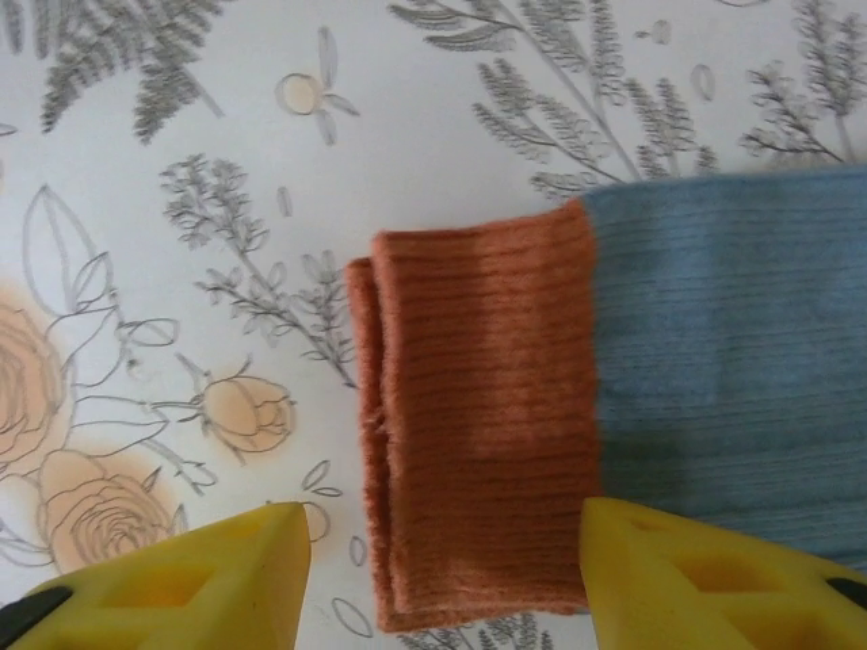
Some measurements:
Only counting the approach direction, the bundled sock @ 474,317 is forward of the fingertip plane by 1.7cm.
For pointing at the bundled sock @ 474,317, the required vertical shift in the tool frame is up.
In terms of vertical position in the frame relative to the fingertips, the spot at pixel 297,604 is further down.
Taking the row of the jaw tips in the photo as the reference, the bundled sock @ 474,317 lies above it.
